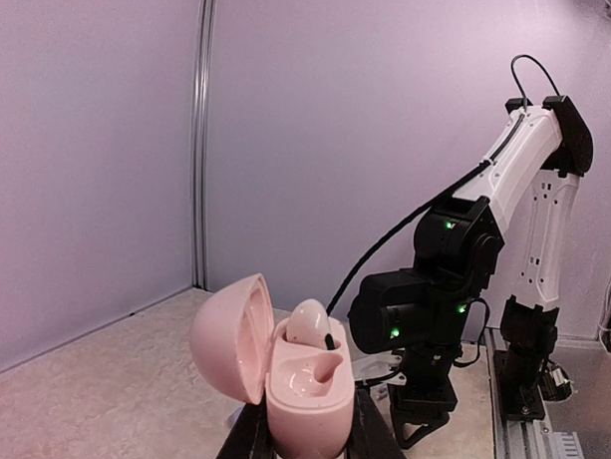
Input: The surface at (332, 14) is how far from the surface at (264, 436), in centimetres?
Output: about 82.8cm
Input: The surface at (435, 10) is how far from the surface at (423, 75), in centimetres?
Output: about 15.5cm
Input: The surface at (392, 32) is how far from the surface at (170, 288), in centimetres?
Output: about 80.7cm
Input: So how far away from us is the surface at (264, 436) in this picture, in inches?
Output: about 2.9in
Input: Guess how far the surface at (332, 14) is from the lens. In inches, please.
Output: about 27.5in
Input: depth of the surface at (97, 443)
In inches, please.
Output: about 12.6in
